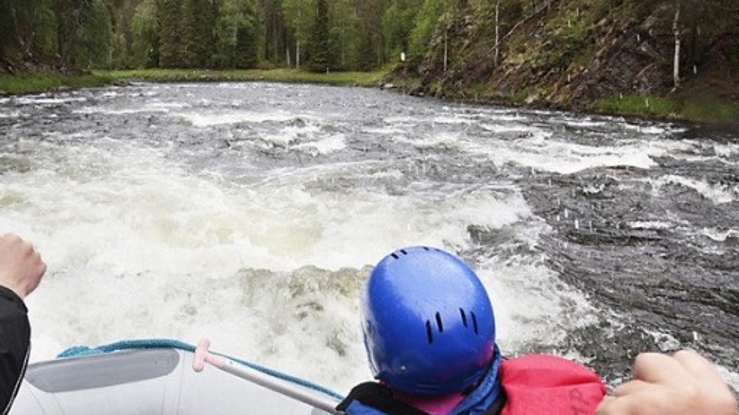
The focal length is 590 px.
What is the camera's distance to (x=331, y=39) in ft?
218

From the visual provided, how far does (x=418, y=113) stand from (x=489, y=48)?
15.8 meters

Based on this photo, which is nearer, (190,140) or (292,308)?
(292,308)

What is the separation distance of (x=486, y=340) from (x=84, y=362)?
7.47 ft

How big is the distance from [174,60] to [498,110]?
5229cm

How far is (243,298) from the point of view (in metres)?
5.08

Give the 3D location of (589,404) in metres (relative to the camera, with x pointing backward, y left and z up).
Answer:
(-1.49, -0.54, -0.49)

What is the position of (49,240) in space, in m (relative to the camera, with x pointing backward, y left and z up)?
(-6.16, 3.49, -0.36)

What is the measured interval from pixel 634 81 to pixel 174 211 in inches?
860

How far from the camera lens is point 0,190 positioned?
8.14 m

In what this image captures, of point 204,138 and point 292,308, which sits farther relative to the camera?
point 204,138

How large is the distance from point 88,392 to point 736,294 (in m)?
5.79

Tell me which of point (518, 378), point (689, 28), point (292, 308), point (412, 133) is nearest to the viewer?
point (518, 378)

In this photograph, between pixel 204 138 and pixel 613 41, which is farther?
pixel 613 41

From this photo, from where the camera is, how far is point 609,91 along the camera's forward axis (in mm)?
24683

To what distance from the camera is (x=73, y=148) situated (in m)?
11.9

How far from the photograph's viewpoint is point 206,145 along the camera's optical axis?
13237mm

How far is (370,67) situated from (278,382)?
219ft

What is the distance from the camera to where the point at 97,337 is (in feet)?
14.8

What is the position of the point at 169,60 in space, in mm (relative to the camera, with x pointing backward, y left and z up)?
(-67392, 23302, 17153)

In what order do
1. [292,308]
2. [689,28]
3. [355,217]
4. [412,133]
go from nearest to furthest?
1. [292,308]
2. [355,217]
3. [412,133]
4. [689,28]

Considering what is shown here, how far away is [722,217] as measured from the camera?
8.41 meters

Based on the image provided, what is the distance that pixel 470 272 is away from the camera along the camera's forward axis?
1705 millimetres
